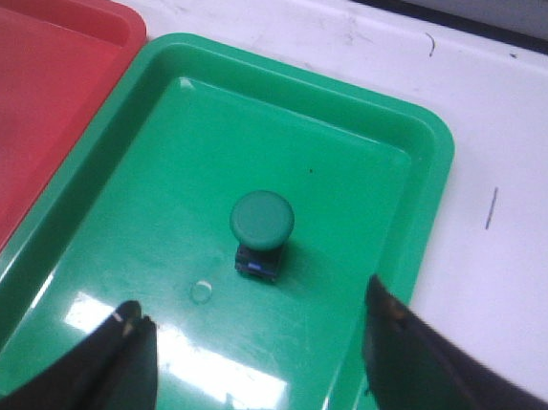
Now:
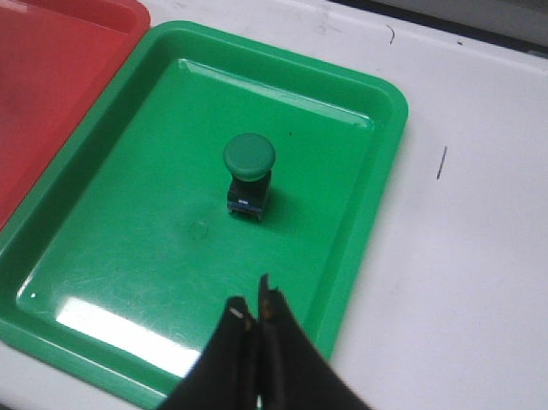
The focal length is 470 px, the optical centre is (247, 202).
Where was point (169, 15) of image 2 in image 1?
[169, 23]
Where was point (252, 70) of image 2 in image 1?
[267, 92]
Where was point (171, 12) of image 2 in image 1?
[171, 19]
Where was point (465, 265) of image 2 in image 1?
[521, 341]
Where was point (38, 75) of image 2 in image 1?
[19, 96]
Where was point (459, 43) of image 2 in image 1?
[512, 56]
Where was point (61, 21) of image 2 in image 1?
[47, 30]
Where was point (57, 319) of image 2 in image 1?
hidden
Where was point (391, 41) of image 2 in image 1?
[431, 53]
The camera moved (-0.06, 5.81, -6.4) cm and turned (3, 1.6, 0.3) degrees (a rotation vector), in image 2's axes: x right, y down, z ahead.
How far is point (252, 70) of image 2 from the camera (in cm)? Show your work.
Match in image 1: (267, 92)
Lens distortion: small
Corrected for the turn = (267, 92) rotated by (-3, -1.6, -0.3) degrees = (253, 118)
Disparity in y = 118 - 70 = 48 px
Pixels from centre = 118 - 202 = -84 px
Depth = (focal length · move down - pixels from centre · move ahead) / disparity = (470 · 5.81 - (-84) · (-6.4)) / 48 = (2730.7 - 537.6) / 48 = 2193.1 / 48 = 45.7 cm
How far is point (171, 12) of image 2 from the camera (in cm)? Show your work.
Match in image 1: (171, 19)
Lens distortion: small
Corrected for the turn = (171, 19) rotated by (-3, -1.6, -0.3) degrees = (158, 46)
Disparity in y = 46 - 12 = 34 px
Pixels from centre = 46 - 202 = -156 px
Depth = (focal length · move down - pixels from centre · move ahead) / disparity = (470 · 5.81 - (-156) · (-6.4)) / 34 = (2730.7 - 998.4) / 34 = 1732.3 / 34 = 50.9 cm
